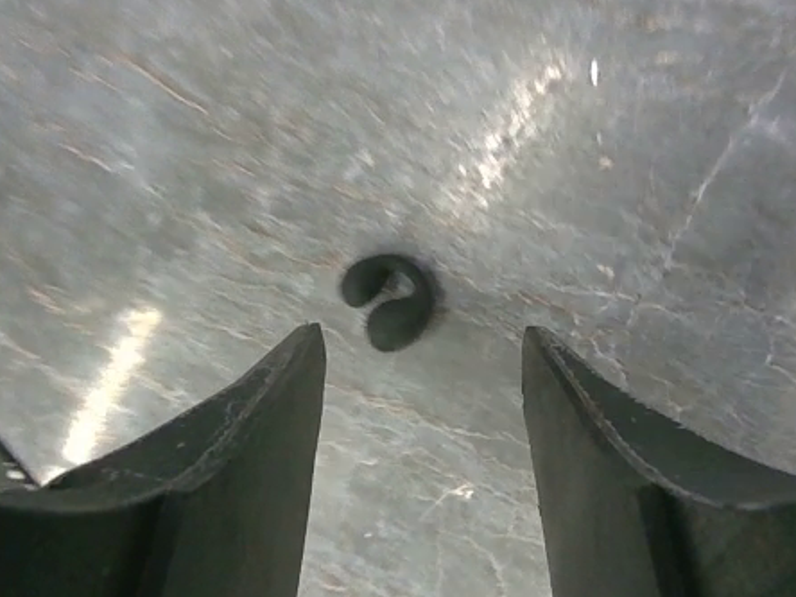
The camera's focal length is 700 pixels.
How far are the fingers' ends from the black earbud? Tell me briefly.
About 37mm straight-line.
